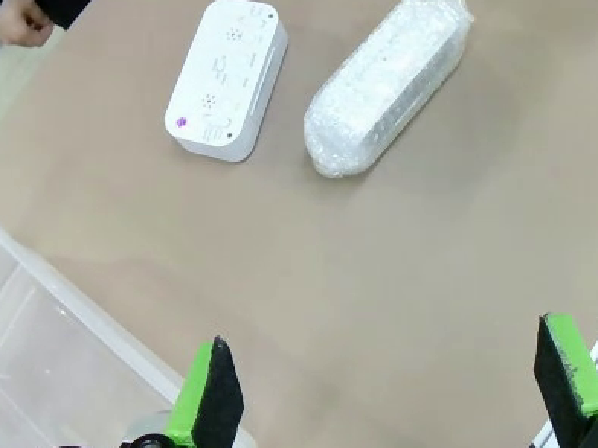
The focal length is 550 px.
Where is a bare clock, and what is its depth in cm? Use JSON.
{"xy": [225, 78], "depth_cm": 44.5}
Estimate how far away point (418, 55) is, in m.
0.407
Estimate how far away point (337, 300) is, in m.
0.443
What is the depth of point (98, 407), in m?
0.434
